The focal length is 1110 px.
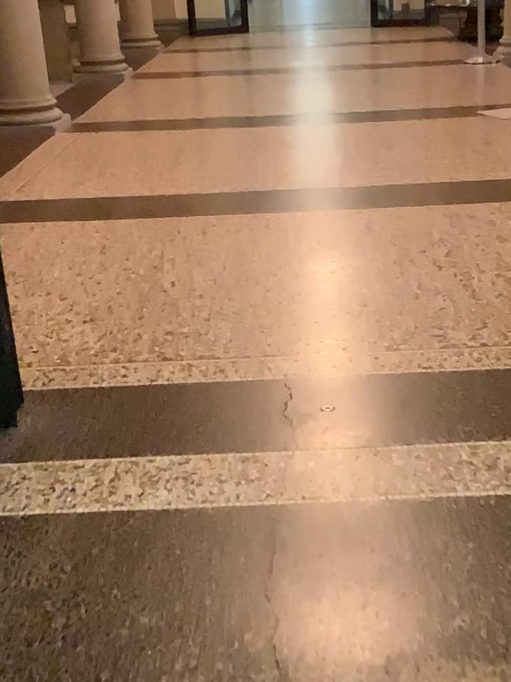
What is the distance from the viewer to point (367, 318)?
3.77 metres

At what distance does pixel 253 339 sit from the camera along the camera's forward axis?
3.65m

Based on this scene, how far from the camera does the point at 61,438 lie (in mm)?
3006

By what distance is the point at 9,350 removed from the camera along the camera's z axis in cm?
329

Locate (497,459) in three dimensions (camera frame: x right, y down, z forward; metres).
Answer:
(0.60, 0.29, 2.73)

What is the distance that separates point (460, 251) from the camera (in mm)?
4470

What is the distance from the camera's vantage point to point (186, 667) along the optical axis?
202 cm

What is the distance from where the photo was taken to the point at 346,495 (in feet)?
8.60

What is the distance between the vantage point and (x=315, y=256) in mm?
4511

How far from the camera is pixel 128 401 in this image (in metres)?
3.22

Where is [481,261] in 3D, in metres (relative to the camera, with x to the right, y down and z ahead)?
(0.89, -0.31, 4.32)

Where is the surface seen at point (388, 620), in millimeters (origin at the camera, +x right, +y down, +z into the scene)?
(255, 535, 2104)

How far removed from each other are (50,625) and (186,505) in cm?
53
